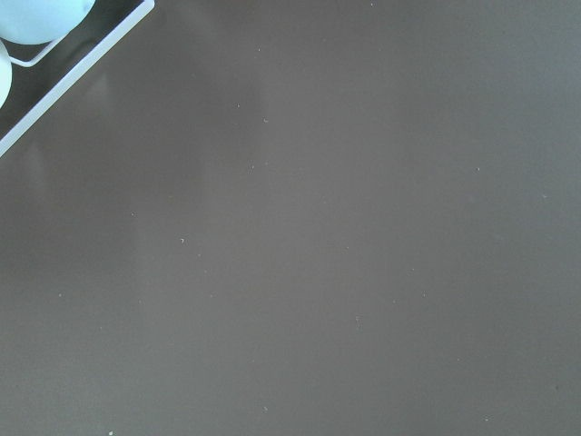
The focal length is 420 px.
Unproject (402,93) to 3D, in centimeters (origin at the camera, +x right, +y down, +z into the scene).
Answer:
(9.0, -10.2, 34.0)

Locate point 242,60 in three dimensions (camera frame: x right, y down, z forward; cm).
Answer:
(-3.8, -12.6, 33.3)

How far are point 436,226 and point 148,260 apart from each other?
0.235 metres

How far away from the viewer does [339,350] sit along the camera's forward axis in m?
0.347

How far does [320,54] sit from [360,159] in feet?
0.293

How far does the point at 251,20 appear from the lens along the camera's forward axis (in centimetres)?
33.2

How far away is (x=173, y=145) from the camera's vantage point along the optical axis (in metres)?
0.334

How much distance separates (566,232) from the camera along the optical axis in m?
0.351

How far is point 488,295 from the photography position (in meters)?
0.351

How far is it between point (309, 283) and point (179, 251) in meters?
0.108

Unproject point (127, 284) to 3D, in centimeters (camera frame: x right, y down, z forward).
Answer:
(-13.1, 5.1, 33.8)

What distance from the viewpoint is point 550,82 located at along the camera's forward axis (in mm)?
344

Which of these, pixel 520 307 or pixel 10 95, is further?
pixel 520 307

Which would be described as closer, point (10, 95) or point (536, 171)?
point (10, 95)

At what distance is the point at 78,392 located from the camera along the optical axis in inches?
13.42

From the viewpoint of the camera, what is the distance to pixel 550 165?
34.8 cm

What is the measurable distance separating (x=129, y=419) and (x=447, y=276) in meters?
0.285

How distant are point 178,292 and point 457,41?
0.990 feet

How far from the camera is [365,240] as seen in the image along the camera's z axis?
13.55 inches

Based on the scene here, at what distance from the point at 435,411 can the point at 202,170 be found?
0.909 feet
